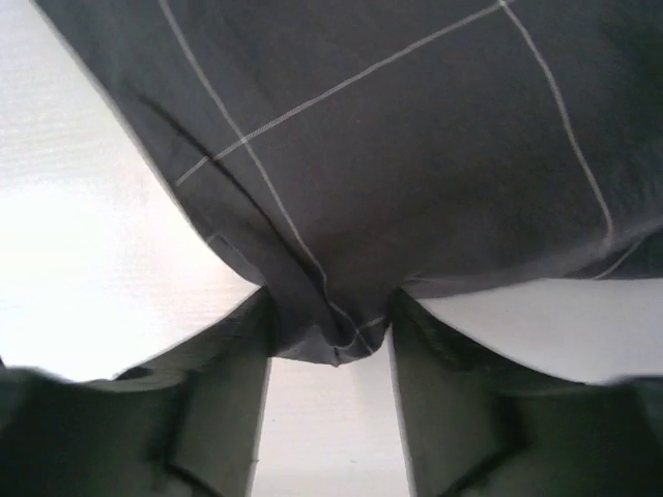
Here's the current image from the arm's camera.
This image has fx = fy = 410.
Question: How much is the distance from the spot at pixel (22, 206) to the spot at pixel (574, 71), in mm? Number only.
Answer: 227

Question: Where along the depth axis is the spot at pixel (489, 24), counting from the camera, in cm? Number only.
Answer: 13

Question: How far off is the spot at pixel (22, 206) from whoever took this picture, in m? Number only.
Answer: 0.18

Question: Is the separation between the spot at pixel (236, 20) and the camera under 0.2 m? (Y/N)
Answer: Y

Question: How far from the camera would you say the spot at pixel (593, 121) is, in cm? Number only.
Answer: 13

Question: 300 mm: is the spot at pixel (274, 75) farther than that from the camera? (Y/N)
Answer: N

